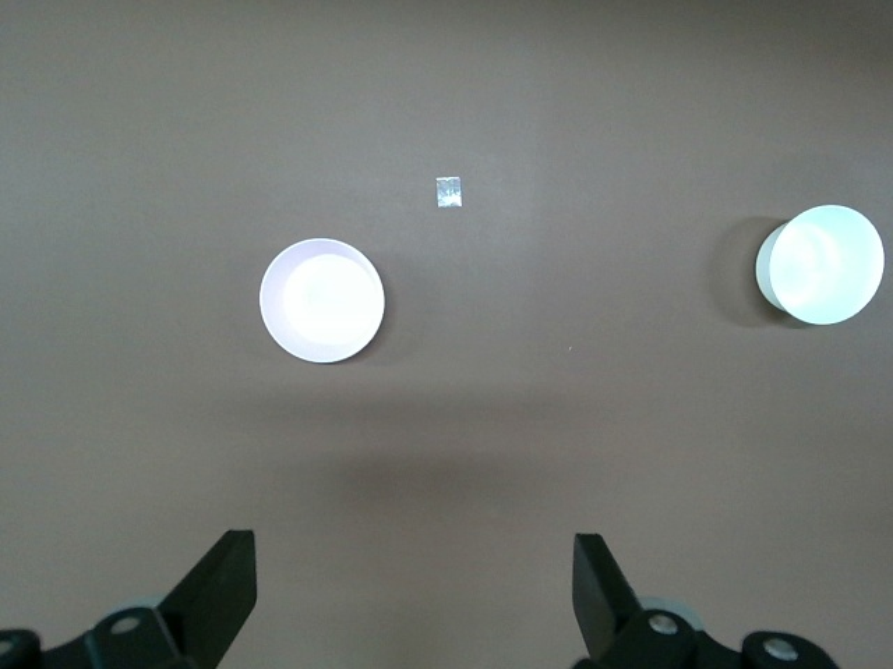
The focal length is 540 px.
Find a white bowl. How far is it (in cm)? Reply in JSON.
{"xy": [321, 286], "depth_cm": 56.3}
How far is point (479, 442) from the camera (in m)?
0.591
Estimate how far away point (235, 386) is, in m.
0.575
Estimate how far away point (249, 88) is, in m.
0.542
